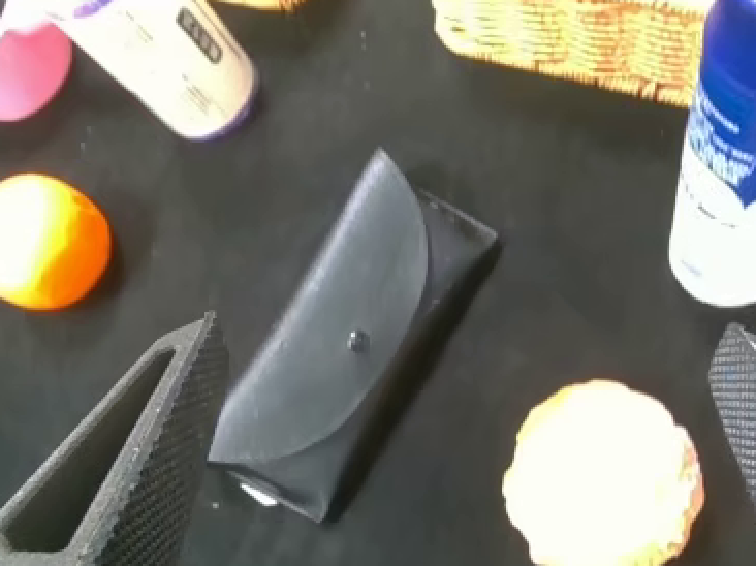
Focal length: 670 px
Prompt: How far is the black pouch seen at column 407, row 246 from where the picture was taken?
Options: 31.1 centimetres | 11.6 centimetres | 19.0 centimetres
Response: 31.1 centimetres

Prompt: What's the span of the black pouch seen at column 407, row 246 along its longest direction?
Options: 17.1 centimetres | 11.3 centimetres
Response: 17.1 centimetres

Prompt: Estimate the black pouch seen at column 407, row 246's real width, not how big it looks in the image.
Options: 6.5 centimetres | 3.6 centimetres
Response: 6.5 centimetres

